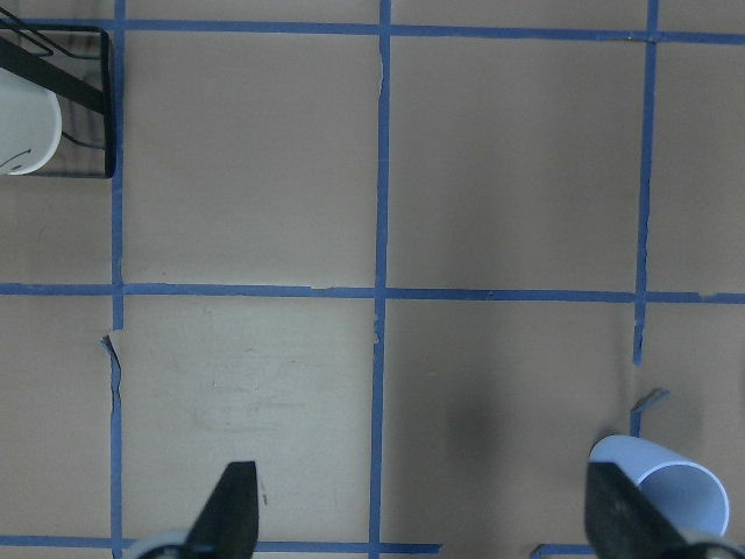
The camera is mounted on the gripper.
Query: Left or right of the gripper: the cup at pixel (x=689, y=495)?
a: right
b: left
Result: a
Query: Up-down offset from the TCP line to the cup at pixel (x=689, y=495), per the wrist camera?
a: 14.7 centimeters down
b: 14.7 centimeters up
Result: a
